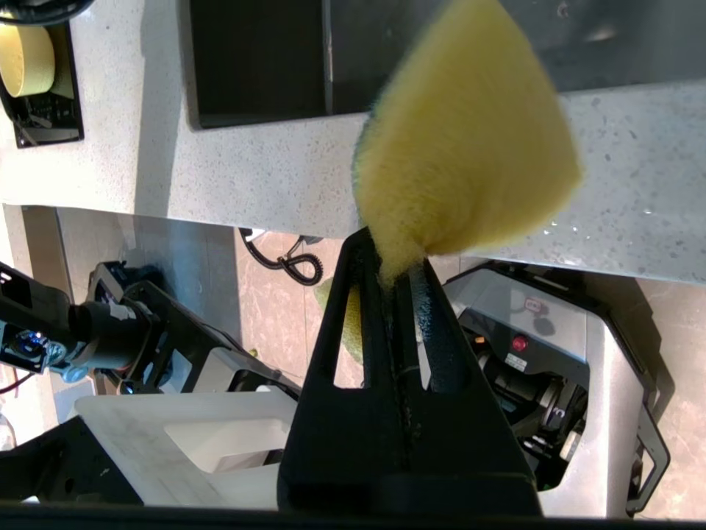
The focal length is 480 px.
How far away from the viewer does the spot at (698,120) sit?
It's roughly 23.3 cm from the lens.

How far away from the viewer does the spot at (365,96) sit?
It's roughly 60.8 cm from the lens.

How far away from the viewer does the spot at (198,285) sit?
It's roughly 225.8 cm from the lens.

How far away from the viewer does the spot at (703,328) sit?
It's roughly 99.4 cm from the lens.

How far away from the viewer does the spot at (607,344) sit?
It's roughly 86.8 cm from the lens.

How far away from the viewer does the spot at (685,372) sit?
It's roughly 102.7 cm from the lens.

